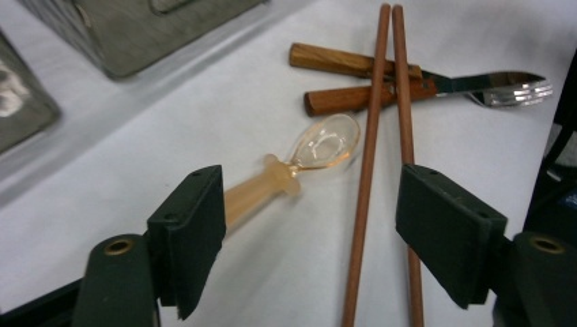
Input: checking depth order, the spot at (226,177) or the spot at (150,263) nearer the camera?
Output: the spot at (150,263)
Input: Which is farther out, the spot at (536,32) or the amber plastic spoon at pixel (293,169)?
Output: the spot at (536,32)
Input: Taking depth into account, what's the distance between the amber plastic spoon at pixel (293,169) and the spot at (150,263), in centimeters? No need to be exact.
Output: about 11 cm
Input: Which is the more distant of the spot at (516,81) and the spot at (106,141)?
Output: the spot at (516,81)
Input: Not the pixel distance, the real one: how far is the spot at (187,124) from the spot at (516,81), in centimeters? No need to be exact.
Output: about 25 cm
Input: Give the depth of the spot at (242,230) relative to the camera. Measure in centimeters. No need to be exact.
Output: about 15 cm
Input: How far is it from the spot at (226,177) over to the spot at (106,141), in centimeters? No need to be exact.
Output: about 7 cm
Input: How far is the spot at (187,124) from where the picture was taken, in centimeters? No need to be exact.
Output: about 17 cm
